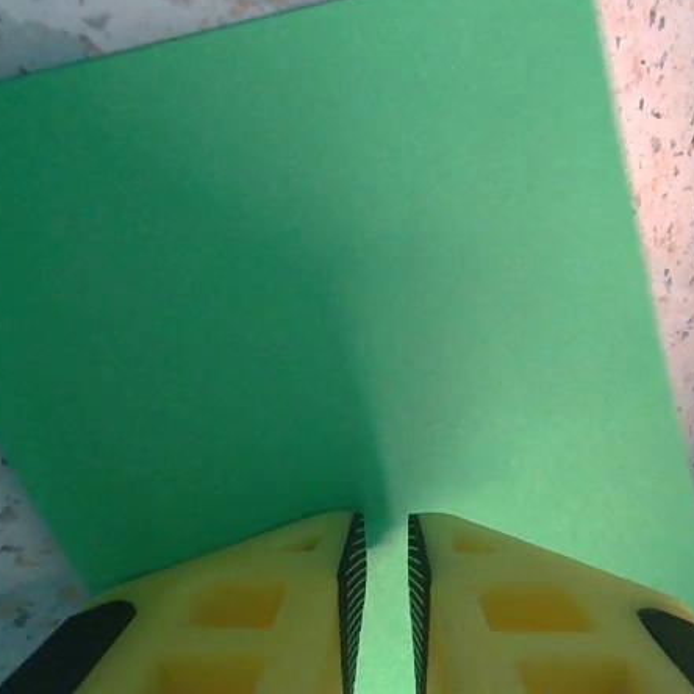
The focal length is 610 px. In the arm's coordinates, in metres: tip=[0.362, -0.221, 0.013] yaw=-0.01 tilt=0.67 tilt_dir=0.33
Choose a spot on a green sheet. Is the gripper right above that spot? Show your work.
Green sheet: at (246, 279)
Going straight down, the gripper lands at: (379, 536)
Error right in the image ≈ -0.019 m
Error up in the image ≈ 0.043 m
Image right, in the arm's axes = (cos(yaw), sin(yaw)) = (cos(-0.01), sin(-0.01)) = (1.000, -0.010)
Image up, in the arm's axes = (-sin(yaw), cos(yaw)) = (0.010, 1.000)
Move = error right * image right + error up * image up = -0.019 * (1.000, -0.010) + 0.043 * (0.010, 1.000) = (-0.019, 0.043) m
New position = tip + move = (0.362, -0.221) + (-0.019, 0.043) = (0.343, -0.178) m
Distance to move = sqrt((-0.019)^2 + 0.043^2) = 0.047 m
Lined up (within 0.02 m)? 0.047 >= 0.02, so no
